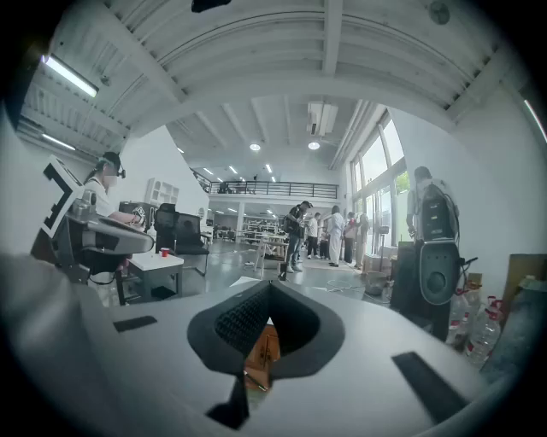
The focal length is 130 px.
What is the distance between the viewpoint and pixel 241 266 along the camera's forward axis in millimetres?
2734

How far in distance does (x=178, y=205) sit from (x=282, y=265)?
4509 mm

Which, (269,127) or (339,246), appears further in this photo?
(269,127)

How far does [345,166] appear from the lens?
521.7 centimetres

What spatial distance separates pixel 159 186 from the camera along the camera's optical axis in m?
2.976

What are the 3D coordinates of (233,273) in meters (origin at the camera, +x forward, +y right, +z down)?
(2.255, -0.744, 1.062)

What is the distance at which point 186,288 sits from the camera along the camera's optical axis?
139.1 centimetres

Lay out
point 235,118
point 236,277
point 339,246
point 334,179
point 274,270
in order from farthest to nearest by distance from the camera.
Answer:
point 334,179
point 235,118
point 339,246
point 274,270
point 236,277

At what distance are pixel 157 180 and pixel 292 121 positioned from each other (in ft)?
18.174

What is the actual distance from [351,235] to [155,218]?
5.116 m

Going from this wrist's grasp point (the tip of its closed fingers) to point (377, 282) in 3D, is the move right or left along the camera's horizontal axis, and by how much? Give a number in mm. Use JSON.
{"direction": "right", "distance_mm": 1638}

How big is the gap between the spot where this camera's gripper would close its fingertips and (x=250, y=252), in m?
4.781

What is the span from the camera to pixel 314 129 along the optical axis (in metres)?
4.050

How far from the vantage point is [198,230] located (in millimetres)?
2125

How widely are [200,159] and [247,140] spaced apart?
3323 mm

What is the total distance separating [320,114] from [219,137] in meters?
5.086

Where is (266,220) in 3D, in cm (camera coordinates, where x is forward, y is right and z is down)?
(690.3, -39.0, 19.5)

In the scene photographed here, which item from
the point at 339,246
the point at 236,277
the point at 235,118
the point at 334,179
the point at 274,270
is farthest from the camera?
the point at 334,179

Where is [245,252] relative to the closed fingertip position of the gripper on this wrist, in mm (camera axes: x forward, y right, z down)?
(4353, -981, 1203)

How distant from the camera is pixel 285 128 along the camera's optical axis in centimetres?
542.3

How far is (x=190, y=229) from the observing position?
6.632 ft

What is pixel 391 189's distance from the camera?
265.4 cm

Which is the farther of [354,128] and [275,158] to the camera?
[275,158]

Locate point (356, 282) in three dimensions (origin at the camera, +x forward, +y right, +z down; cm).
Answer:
(207.9, 160.1, 127.0)

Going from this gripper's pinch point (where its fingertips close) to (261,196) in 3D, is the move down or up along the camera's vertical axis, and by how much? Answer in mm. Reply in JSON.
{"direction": "up", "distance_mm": 1104}

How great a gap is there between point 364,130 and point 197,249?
5.540 meters

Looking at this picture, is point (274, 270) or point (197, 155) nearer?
point (274, 270)
